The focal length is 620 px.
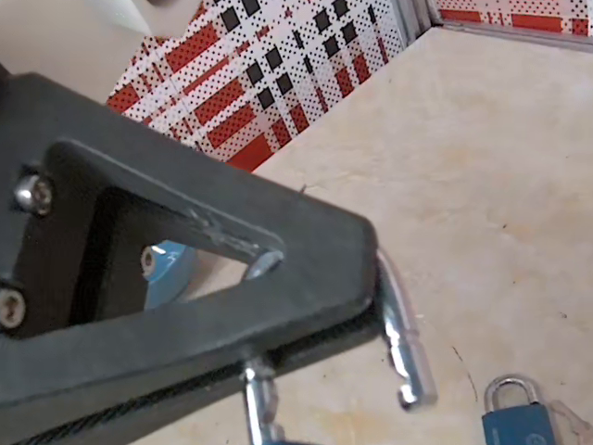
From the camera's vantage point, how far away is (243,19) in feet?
2.461

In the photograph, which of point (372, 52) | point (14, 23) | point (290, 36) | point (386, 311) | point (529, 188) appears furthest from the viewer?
point (372, 52)

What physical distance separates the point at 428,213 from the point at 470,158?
0.236ft

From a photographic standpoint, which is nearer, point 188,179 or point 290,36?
point 188,179

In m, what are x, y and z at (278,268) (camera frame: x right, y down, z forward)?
(-0.003, 0.007, 0.104)

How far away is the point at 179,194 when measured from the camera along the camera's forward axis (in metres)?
0.112

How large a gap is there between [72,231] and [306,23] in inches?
28.20

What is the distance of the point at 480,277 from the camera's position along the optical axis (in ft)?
1.582

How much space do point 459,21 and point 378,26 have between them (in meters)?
0.102

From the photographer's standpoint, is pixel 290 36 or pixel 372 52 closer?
pixel 290 36

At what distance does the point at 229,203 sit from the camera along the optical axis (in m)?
0.110

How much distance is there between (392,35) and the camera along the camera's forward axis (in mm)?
873

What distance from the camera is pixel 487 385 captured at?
1.327 ft

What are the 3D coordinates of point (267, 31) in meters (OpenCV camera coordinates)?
(-0.038, -0.213, 0.771)

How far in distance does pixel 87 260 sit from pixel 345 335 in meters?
0.061

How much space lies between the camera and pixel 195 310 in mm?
102

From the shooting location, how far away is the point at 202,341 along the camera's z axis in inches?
3.93

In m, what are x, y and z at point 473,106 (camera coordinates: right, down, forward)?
(0.177, -0.108, 0.653)

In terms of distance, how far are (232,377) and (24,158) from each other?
5.4 cm

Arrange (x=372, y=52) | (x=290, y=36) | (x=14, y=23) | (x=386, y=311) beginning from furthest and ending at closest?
(x=372, y=52) > (x=290, y=36) > (x=14, y=23) > (x=386, y=311)

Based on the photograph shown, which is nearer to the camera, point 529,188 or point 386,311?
point 386,311

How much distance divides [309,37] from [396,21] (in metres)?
0.136

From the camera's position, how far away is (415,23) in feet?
2.800
